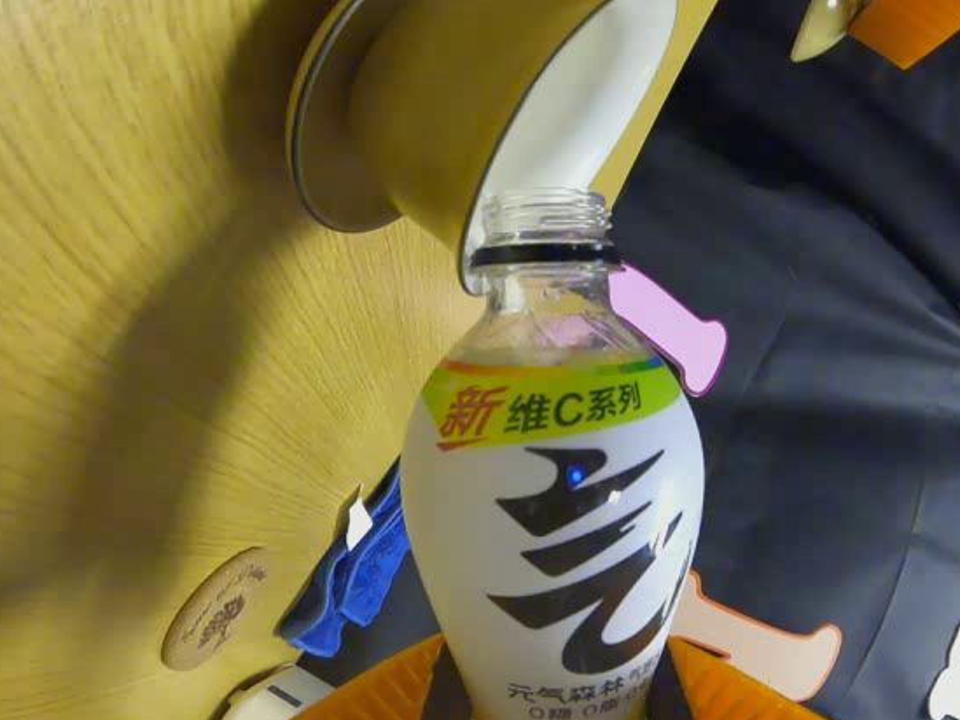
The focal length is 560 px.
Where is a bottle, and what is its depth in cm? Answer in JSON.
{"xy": [549, 462], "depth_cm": 8.3}
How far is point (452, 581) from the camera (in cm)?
9.2
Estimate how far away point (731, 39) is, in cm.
73.4
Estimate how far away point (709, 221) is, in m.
0.797
